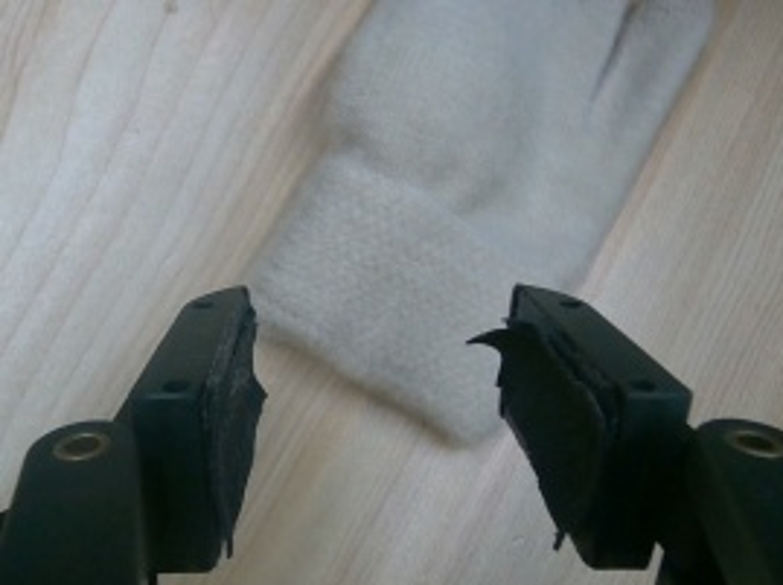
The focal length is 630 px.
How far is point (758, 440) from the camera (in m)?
0.07
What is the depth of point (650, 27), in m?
0.20
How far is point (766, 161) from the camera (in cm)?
20.0
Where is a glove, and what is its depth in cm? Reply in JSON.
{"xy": [502, 97], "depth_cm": 16.7}
